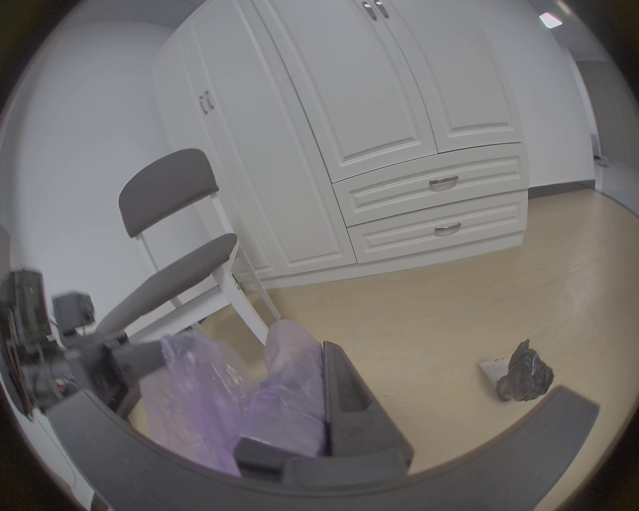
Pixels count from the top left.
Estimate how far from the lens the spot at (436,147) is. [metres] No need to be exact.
0.46 metres.
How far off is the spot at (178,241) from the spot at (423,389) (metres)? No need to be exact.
1.20 metres.
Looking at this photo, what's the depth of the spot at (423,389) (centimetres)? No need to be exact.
31 centimetres.
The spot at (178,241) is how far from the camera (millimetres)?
791 millimetres.
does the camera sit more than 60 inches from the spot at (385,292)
No.
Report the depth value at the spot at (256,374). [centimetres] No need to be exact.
52 centimetres.
